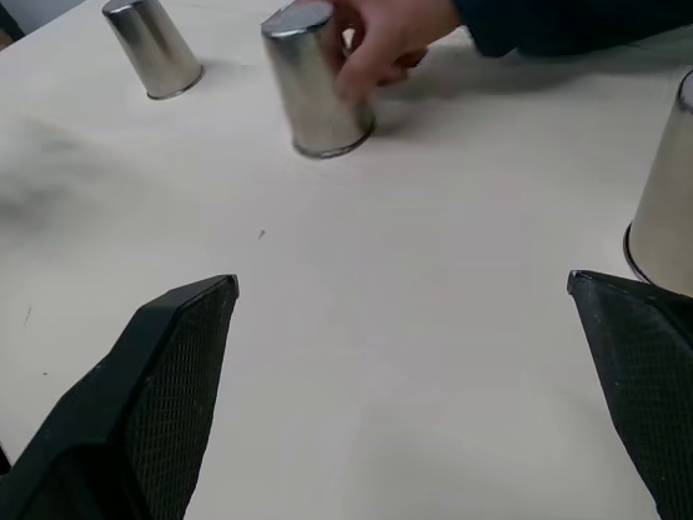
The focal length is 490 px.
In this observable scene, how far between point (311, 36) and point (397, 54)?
51 millimetres

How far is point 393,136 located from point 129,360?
0.270 m

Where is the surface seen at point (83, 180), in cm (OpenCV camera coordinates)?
(-20.4, -6.2, 38.1)

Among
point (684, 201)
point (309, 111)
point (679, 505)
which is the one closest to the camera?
point (679, 505)

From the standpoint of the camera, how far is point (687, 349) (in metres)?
0.067

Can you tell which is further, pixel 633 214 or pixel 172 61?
pixel 172 61

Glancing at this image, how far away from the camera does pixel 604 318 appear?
0.292 ft

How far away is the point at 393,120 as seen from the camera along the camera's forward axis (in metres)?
0.323

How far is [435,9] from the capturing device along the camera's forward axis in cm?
26.7

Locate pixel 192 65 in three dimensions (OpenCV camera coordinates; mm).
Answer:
(-139, -176, 442)

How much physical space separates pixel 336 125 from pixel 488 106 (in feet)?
0.316

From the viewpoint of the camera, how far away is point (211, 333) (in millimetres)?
88

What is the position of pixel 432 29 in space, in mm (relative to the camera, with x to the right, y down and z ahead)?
(49, -132, 276)

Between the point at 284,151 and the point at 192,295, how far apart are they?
26.4cm

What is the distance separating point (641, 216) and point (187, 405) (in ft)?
0.646

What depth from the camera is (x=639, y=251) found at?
206 millimetres

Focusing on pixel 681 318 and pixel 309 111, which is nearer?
pixel 681 318

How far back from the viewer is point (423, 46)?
28.9 centimetres

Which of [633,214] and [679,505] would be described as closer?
[679,505]

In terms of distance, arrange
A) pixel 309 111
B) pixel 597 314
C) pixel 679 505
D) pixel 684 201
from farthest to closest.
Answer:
1. pixel 309 111
2. pixel 684 201
3. pixel 597 314
4. pixel 679 505

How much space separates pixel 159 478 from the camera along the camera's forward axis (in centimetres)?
6.5

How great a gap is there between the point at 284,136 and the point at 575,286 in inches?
10.92

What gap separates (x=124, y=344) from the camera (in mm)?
70
